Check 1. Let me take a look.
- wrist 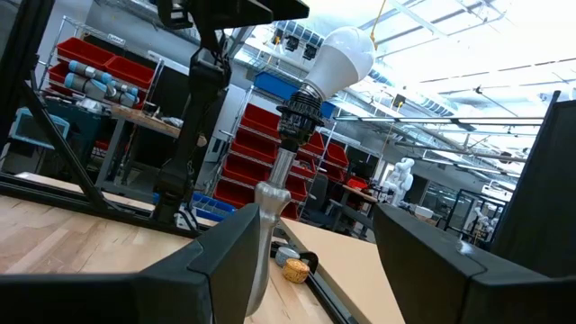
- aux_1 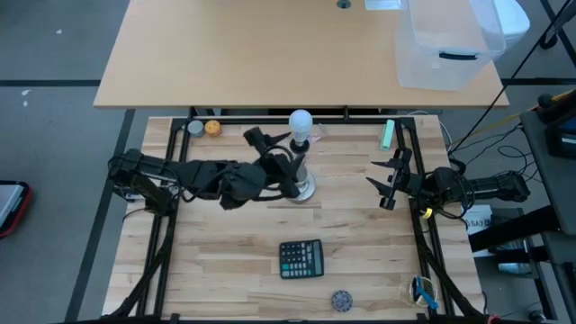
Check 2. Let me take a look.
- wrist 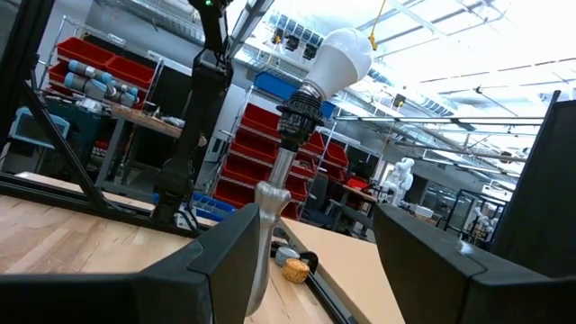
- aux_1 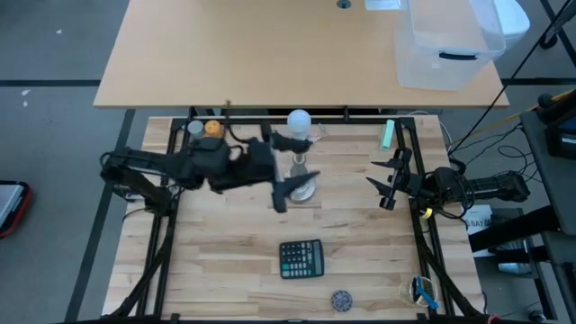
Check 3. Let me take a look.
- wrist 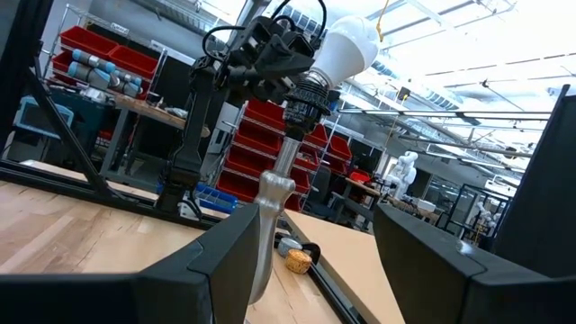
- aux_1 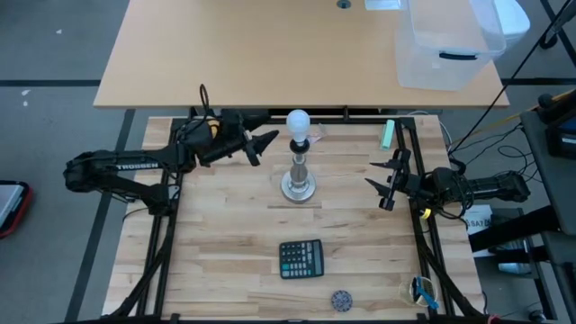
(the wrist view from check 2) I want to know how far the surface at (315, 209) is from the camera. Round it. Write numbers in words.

Four hundred eleven centimetres.

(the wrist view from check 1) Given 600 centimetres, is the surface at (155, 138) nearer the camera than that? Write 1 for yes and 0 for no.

1

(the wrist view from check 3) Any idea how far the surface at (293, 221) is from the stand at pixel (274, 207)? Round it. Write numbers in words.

Eighty-two centimetres.

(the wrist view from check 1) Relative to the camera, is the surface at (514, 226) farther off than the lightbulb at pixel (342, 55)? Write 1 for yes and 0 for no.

1

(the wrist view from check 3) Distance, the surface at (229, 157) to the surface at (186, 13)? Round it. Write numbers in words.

Two hundred ninety-one centimetres.

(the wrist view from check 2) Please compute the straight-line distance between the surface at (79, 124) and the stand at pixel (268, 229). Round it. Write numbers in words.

Two hundred thirty-seven centimetres.

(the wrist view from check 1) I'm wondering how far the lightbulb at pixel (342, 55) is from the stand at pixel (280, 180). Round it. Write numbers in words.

Fourteen centimetres.

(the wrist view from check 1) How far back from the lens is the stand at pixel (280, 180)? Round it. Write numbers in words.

Thirty-one centimetres.

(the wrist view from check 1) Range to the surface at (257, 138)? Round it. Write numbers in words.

Three hundred fifty-three centimetres.

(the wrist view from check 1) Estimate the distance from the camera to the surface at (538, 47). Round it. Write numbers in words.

Three hundred seventeen centimetres.

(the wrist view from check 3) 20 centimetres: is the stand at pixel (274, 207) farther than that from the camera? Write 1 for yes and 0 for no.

1

